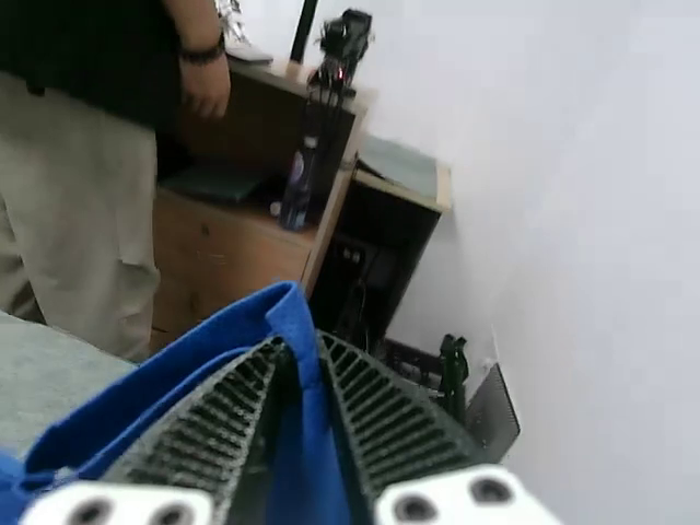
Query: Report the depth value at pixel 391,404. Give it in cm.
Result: Close to 9.9 centimeters.
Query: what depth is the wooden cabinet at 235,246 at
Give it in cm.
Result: Depth: 92.3 centimeters.
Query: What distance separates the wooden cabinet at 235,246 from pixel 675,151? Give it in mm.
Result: It's about 751 millimeters.
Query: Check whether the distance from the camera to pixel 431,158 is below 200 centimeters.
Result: Yes.
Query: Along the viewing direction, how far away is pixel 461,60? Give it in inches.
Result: Somewhere near 45.8 inches.
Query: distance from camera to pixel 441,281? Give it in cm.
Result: Looks like 135.3 centimeters.
